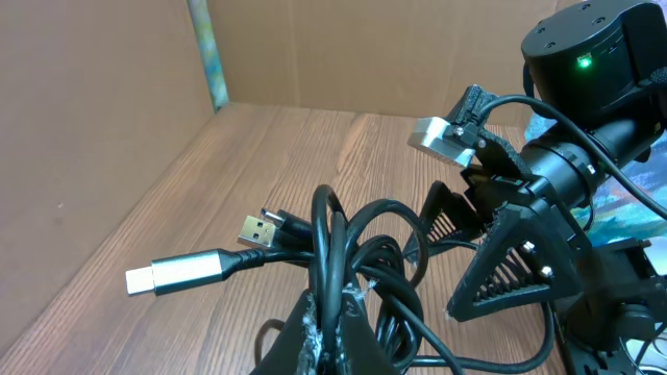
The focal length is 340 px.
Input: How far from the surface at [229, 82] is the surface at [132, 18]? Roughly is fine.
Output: About 34 centimeters apart.
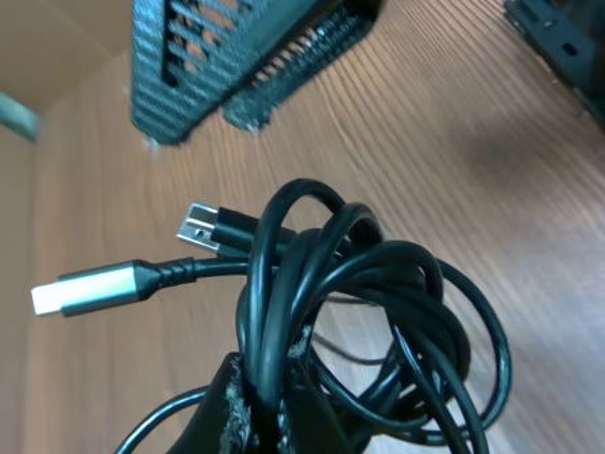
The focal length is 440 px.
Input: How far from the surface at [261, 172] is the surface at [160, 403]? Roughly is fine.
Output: About 29 centimeters apart.
